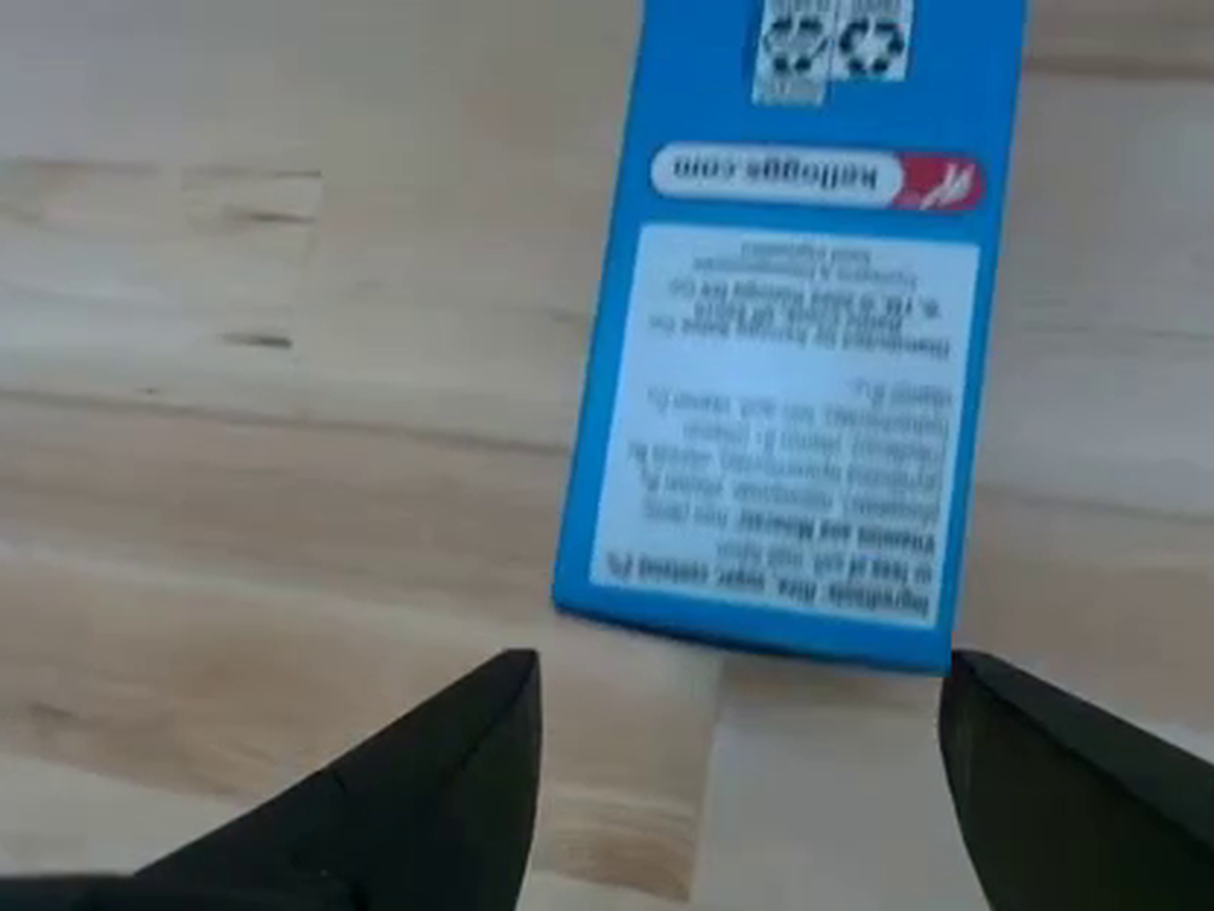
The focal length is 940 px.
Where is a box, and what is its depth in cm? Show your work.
Pixel: (795, 310)
Edges: (603, 292), (986, 338)
Size in pixels = √((986 − 603)² + (338 − 292)²) = 386 px
Physical size ≈ 4.3 cm
Distance from the camera = focal length × physical size ÷ size in pixels = 940 × 4.3 ÷ 386 = 10.5 cm
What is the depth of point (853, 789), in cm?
16.8
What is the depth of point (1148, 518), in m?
0.164
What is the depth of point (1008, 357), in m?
0.172
